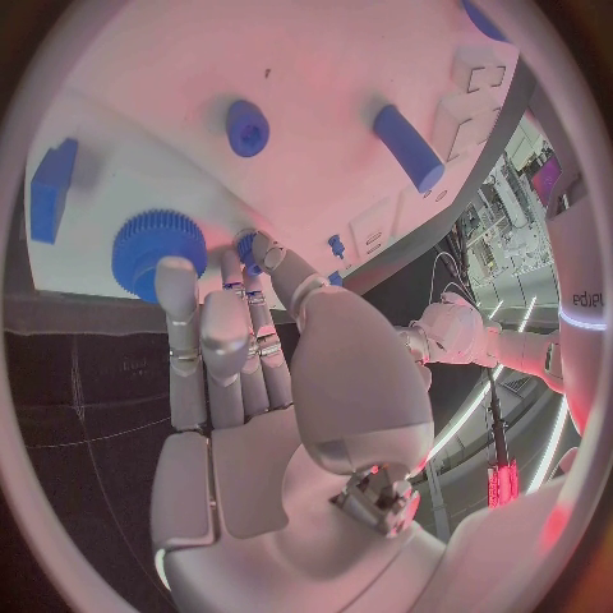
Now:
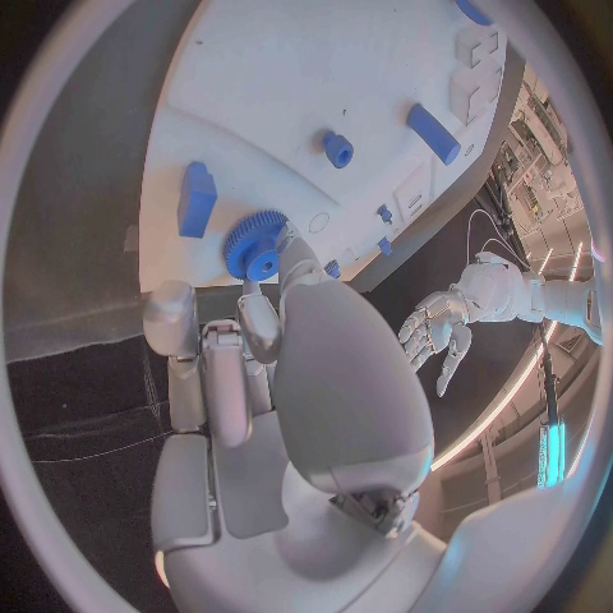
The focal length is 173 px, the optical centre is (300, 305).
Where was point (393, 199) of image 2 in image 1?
[349, 231]
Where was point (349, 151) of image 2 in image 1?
[261, 129]
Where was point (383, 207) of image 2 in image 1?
[335, 238]
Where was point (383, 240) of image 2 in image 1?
[335, 275]
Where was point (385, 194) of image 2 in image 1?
[338, 223]
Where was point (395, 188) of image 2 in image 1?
[350, 217]
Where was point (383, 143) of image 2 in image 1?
[336, 148]
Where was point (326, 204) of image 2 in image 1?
[253, 219]
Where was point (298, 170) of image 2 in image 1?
[197, 159]
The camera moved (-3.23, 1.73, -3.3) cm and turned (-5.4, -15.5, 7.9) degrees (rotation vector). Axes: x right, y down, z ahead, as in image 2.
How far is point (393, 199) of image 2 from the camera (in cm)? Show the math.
Same point in image 1: (349, 231)
Lens distortion: too large to triangulate
Estimated depth ≈ 19.1 cm
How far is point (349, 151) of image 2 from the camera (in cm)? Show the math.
Same point in image 1: (261, 129)
Lens distortion: too large to triangulate
Estimated depth ≈ 7.4 cm
